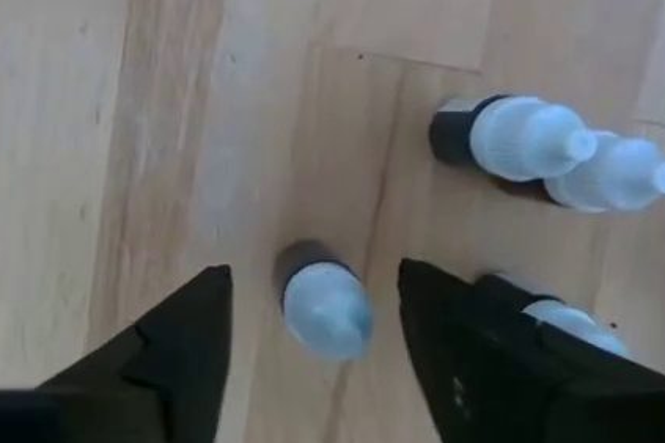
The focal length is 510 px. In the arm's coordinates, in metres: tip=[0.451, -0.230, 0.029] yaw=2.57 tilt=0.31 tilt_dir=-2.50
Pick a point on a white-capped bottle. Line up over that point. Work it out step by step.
White-capped bottle: at (629, 175)
Where the gripper would land: (311, 275)
Offset right in the image ≈ 0.057 m
Offset up in the image ≈ 0.022 m
Image right, in the arm's axes = (cos(yaw), sin(yaw)) = (cos(2.57), sin(2.57)) = (-0.841, 0.541)
Image up, in the arm's axes = (-sin(yaw), cos(yaw)) = (-0.541, -0.841)
Move = offset right × image right + offset up × image up = 0.057 × (-0.841, 0.541) + 0.022 × (-0.541, -0.841) = (-0.060, 0.012) m
New position = tip + move = (0.451, -0.230) + (-0.060, 0.012) = (0.391, -0.218) m
Length of the move = √((-0.060)² + 0.012²) = 0.061 m
Lined up already (within 0.02 m)? 0.061 ≥ 0.02, so no
